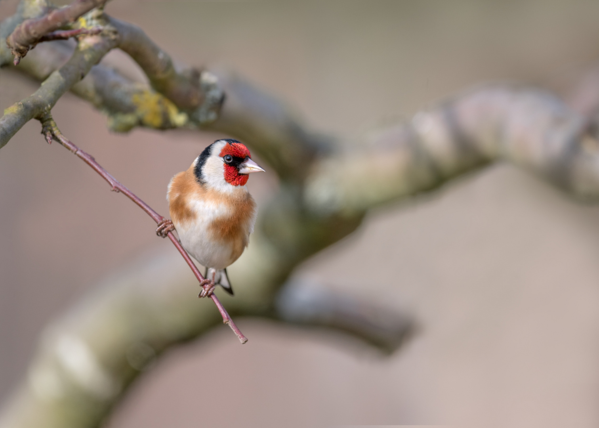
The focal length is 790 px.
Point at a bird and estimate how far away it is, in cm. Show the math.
Pixel: (214, 209)
Edge pixels: (204, 297), (222, 138)
Span in pixels = √((222 − 204)² + (297 − 138)²) = 160 px
Real span ≈ 11.3 cm
Distance = focal length × real span ÷ span in pixels = 790 × 11.3 ÷ 160 = 55.8 cm
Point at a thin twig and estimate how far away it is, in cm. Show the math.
Pixel: (119, 187)
Edge pixels: (44, 115), (247, 340)
Span in pixels = √((247 − 44)² + (340 − 115)²) = 303 px
Real span ≈ 18.3 cm
Distance = focal length × real span ÷ span in pixels = 790 × 18.3 ÷ 303 = 47.7 cm
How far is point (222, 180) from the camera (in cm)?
55.4
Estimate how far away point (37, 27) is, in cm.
55.8
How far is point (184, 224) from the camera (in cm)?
55.9
